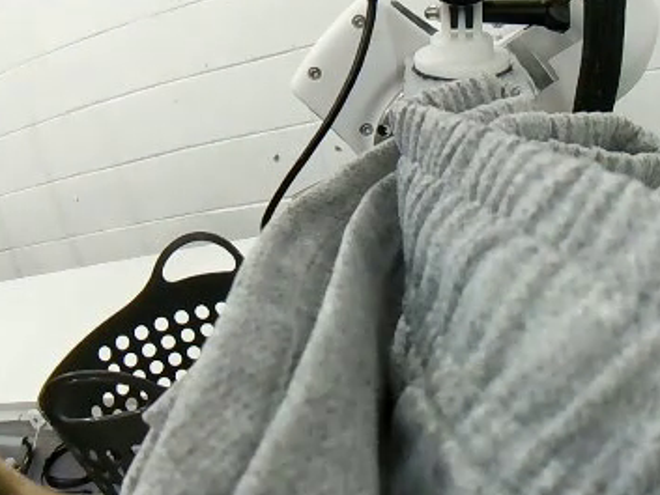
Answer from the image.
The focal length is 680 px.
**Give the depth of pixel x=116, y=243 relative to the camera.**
2.033 meters

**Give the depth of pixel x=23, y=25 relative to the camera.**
1.849 meters

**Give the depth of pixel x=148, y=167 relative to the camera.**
1.915 meters

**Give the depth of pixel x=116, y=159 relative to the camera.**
1.933 meters

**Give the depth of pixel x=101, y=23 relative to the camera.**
1.803 meters

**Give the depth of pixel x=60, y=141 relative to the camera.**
1.957 meters

